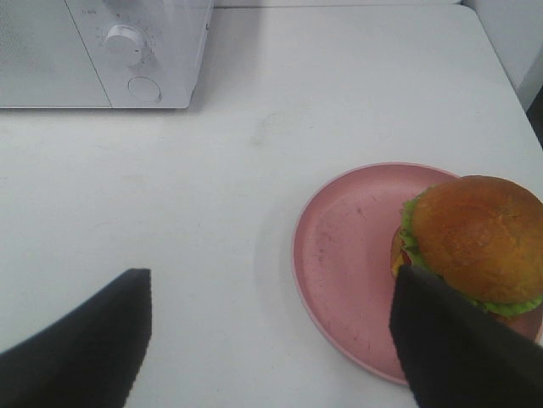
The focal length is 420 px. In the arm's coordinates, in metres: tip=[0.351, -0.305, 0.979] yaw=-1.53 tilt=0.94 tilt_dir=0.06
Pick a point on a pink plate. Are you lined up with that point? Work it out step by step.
Pink plate: pixel (348, 246)
Where the gripper would land if lowered straight down: (274, 400)
Error right in the image ≈ 0.071 m
Error up in the image ≈ 0.129 m
Image right, in the arm's axes = (cos(yaw), sin(yaw)) = (cos(-1.53), sin(-1.53)) = (0.041, -0.999)
Image up, in the arm's axes = (-sin(yaw), cos(yaw)) = (0.999, 0.041)
Move = error right × image right + error up × image up = 0.071 × (0.041, -0.999) + 0.129 × (0.999, 0.041) = (0.132, -0.066) m
New position = tip + move = (0.351, -0.305) + (0.132, -0.066) = (0.483, -0.371) m
Distance to move = √(0.132² + (-0.066)²) = 0.148 m
Lined up (within 0.02 m)? 0.148 ≥ 0.02, so no
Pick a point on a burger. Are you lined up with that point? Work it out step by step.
Burger: pixel (480, 238)
Where the gripper would land if lowered straight down: (274, 400)
Error right in the image ≈ 0.149 m
Error up in the image ≈ 0.094 m
Image right, in the arm's axes = (cos(yaw), sin(yaw)) = (cos(-1.53), sin(-1.53)) = (0.041, -0.999)
Image up, in the arm's axes = (-sin(yaw), cos(yaw)) = (0.999, 0.041)
Move = error right × image right + error up × image up = 0.149 × (0.041, -0.999) + 0.094 × (0.999, 0.041) = (0.100, -0.145) m
New position = tip + move = (0.351, -0.305) + (0.100, -0.145) = (0.451, -0.450) m
Distance to move = √(0.100² + (-0.145)²) = 0.176 m
Lined up (within 0.02 m)? 0.176 ≥ 0.02, so no
